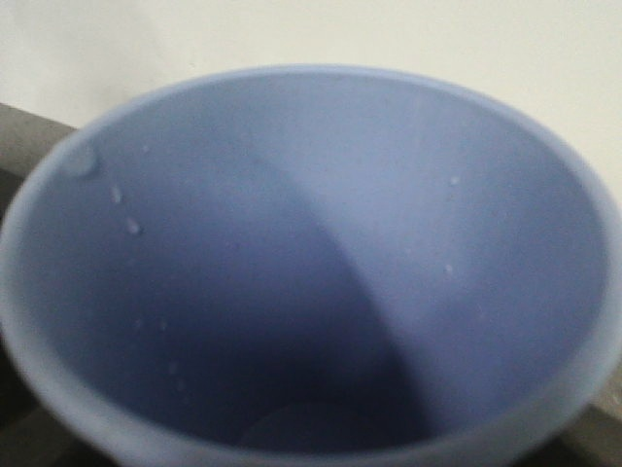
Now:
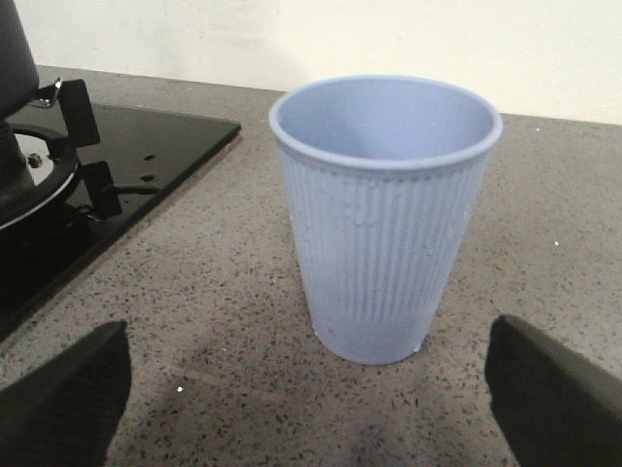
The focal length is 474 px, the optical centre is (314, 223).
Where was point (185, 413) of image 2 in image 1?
out of view
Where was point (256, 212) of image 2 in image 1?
hidden
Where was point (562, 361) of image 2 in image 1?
on the gripper
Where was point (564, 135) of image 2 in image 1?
hidden
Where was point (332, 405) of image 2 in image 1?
out of view
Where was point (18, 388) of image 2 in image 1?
on the gripper
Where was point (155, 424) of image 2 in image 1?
out of view
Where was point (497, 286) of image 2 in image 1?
out of view
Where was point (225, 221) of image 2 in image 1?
hidden
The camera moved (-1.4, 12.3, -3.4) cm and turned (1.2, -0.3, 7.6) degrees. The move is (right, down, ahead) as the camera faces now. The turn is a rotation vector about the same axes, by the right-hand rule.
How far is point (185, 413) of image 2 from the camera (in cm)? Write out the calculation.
Match in image 1: out of view, so can't triangulate
Depth ≈ 19.4 cm
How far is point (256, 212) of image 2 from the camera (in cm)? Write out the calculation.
Match in image 1: hidden, so can't triangulate
Depth ≈ 31.7 cm
